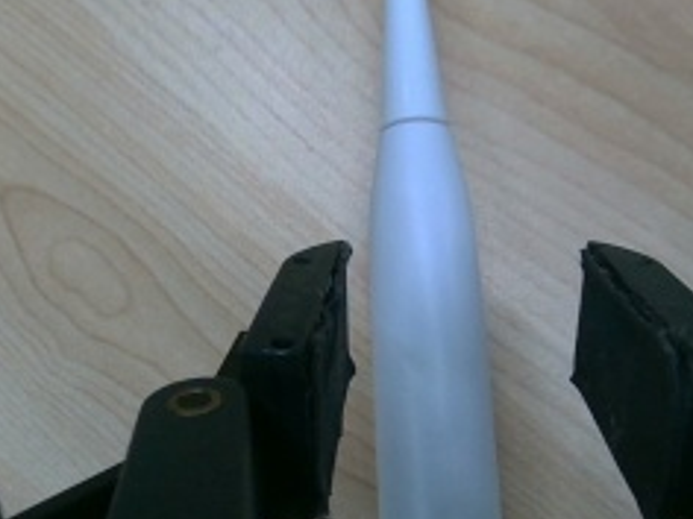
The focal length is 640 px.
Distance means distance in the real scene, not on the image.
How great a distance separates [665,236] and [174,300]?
4.68 inches

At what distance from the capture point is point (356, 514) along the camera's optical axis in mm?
145

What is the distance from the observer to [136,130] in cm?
16.5

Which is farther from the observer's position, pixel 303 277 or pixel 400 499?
pixel 400 499

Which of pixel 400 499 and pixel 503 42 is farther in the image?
pixel 503 42

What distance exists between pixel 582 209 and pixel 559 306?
0.024 metres

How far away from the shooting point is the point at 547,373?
0.475 ft

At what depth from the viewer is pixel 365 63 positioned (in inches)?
6.36

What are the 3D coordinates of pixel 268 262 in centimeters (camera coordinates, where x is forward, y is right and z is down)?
(15.6, -1.8, 0.1)

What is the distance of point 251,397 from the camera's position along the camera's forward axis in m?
0.075

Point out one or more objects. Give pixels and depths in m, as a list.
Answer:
- handle (424, 341): 0.130 m

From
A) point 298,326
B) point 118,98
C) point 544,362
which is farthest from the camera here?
point 118,98

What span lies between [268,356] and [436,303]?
6.4 centimetres

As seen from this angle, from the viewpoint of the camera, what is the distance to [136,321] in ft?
0.518

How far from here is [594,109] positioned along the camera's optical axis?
15.3cm

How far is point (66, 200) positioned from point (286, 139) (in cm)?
5.7

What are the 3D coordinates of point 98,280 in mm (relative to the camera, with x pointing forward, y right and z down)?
(160, -60, 5)

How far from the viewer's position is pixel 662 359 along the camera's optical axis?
7.1cm
